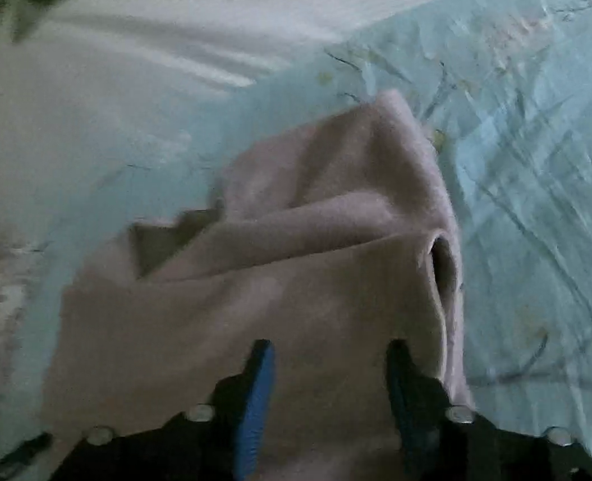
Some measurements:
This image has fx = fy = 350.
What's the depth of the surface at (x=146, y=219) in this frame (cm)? 36.3
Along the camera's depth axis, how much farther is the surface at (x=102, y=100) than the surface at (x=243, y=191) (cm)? 8.4
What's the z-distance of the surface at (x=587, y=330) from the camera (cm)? 10.1
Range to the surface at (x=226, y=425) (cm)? 7.5
